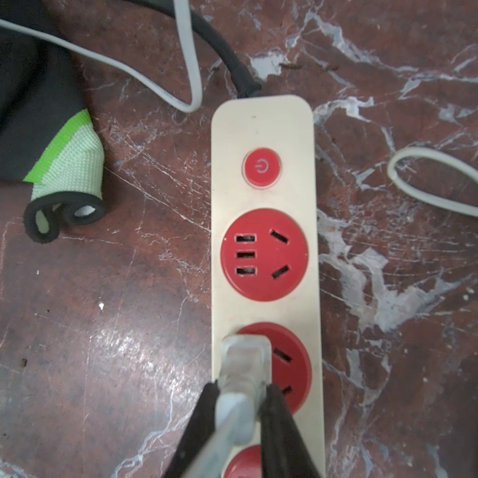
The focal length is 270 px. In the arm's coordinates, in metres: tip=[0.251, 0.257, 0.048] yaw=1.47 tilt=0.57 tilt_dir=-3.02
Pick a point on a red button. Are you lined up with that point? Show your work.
Red button: pixel (262, 161)
Where the gripper would land: (252, 353)
Error right in the picture ≈ 0.006 m
Error up in the picture ≈ 0.085 m
Picture right, in the arm's axes = (cos(yaw), sin(yaw)) = (cos(1.47), sin(1.47)) = (0.101, 0.995)
Picture up, in the arm's axes = (-sin(yaw), cos(yaw)) = (-0.995, 0.101)
Move = error right × picture right + error up × picture up = 0.006 × (0.101, 0.995) + 0.085 × (-0.995, 0.101) = (-0.084, 0.015) m
New position = tip + move = (0.251, 0.257) + (-0.084, 0.015) = (0.167, 0.272) m
Length of the move = √((-0.084)² + 0.015²) = 0.085 m
Lined up (within 0.02 m)? 0.085 ≥ 0.02, so no
